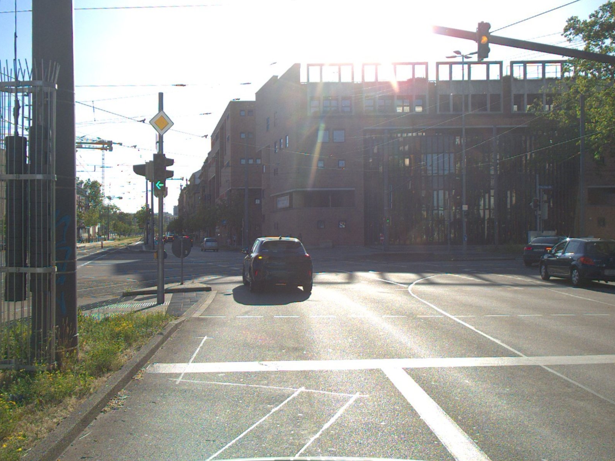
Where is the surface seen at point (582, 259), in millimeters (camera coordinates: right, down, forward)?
(8667, 856, 19790)

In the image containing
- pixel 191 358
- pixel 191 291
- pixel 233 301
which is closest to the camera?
pixel 191 358

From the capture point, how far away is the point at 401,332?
9.61 m

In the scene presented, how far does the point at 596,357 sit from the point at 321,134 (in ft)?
227

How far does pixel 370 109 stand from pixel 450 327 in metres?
62.6

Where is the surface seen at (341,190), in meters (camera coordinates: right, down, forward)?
(3.99, -4.51, 73.56)

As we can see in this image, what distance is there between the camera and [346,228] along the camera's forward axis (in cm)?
7075

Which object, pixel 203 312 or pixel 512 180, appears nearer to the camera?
pixel 203 312

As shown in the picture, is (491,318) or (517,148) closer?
(491,318)

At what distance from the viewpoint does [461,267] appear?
28.2 m

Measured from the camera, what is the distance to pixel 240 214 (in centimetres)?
7478

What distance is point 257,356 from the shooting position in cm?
779

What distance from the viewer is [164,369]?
699 cm

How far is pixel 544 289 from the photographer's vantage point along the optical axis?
59.6ft

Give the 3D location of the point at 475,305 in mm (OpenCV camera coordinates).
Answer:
(3663, 1563, 13668)

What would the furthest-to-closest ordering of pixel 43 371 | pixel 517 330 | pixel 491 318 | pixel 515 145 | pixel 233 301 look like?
pixel 515 145 → pixel 233 301 → pixel 491 318 → pixel 517 330 → pixel 43 371

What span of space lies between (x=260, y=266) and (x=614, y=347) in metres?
9.29

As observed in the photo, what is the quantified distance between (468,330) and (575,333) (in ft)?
5.37

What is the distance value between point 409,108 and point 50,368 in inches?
2723

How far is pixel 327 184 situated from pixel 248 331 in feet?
202

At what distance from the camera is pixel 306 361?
24.8ft

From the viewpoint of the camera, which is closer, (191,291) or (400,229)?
(191,291)

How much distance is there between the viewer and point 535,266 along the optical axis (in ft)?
94.8
